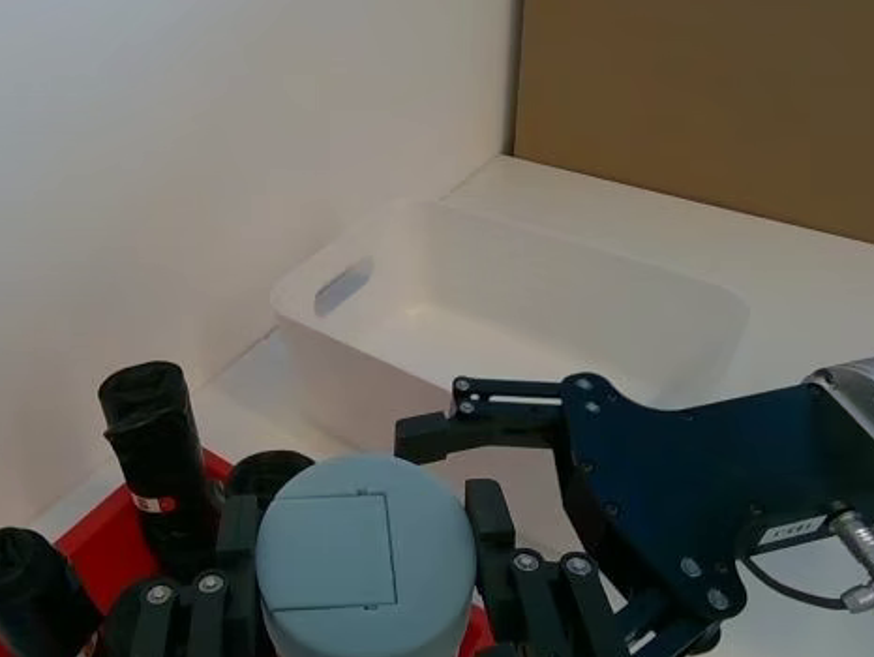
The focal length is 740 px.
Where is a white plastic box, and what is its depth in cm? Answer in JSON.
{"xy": [436, 293], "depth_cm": 69.4}
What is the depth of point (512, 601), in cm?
15.1
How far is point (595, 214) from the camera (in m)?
0.83
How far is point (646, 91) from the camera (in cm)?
81.3
